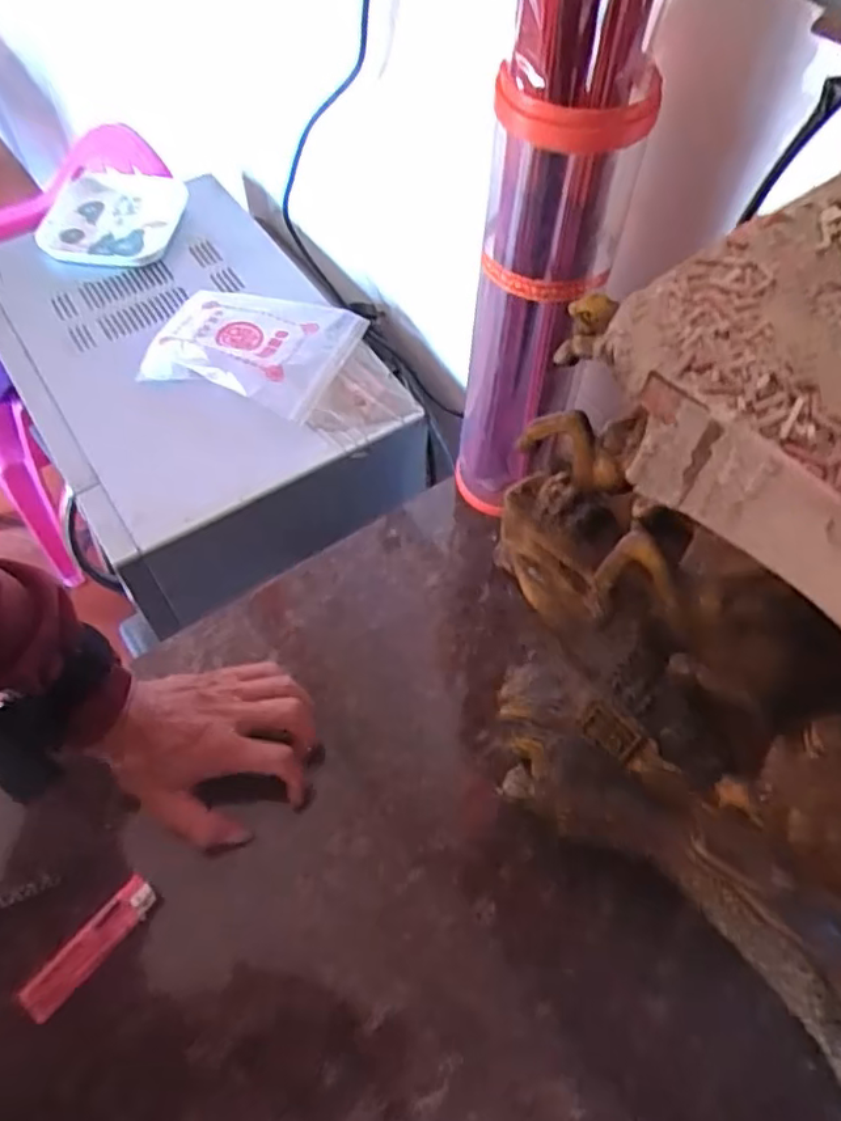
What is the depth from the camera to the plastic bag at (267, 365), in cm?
75.4
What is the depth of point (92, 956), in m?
0.457
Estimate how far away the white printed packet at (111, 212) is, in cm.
87.9
